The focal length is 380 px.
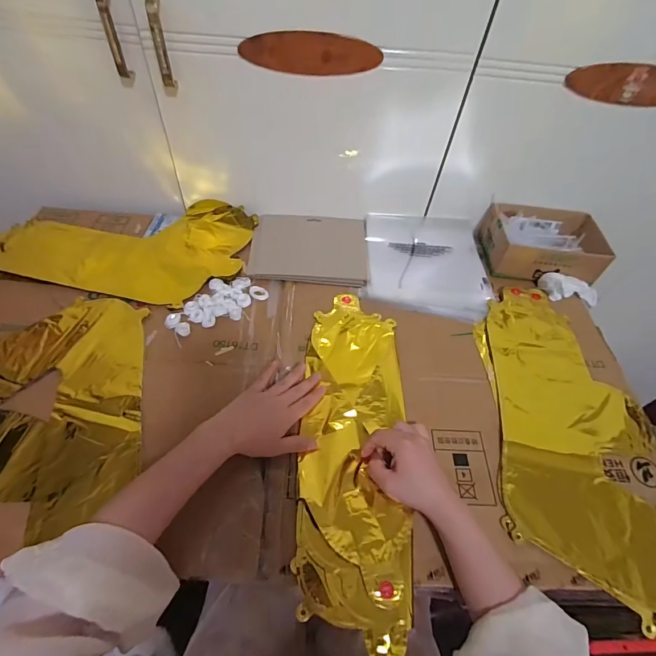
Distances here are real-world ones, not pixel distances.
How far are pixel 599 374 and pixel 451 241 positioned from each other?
0.358 meters

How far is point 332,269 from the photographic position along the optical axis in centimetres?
66.6

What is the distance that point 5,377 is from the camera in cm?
48.4

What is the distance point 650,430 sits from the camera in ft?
1.744

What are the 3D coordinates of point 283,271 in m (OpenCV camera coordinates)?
(-0.077, -0.096, 0.650)

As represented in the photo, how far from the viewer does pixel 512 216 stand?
0.728 m

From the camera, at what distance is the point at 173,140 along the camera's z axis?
622mm

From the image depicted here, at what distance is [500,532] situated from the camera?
1.421 feet

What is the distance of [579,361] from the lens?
58.3cm

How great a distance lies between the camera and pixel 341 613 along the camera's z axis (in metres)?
0.375

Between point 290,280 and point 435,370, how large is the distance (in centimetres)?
29.1

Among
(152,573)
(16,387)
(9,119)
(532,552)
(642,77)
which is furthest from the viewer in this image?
(9,119)

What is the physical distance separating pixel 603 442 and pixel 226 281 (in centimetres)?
58.7

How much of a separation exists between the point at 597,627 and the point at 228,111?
103.5cm

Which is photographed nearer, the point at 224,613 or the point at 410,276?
the point at 224,613

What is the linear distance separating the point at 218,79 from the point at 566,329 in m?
0.668

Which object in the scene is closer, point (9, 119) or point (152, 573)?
point (152, 573)

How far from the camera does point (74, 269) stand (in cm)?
61.6

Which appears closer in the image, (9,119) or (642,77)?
(642,77)

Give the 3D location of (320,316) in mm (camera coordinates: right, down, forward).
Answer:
(-13, -18, 594)

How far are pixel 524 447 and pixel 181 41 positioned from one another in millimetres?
712

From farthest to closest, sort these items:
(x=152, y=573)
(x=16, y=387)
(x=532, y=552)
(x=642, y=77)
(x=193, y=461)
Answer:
(x=642, y=77), (x=16, y=387), (x=532, y=552), (x=193, y=461), (x=152, y=573)

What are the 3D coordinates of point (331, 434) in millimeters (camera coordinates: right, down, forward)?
(3, 134, 477)
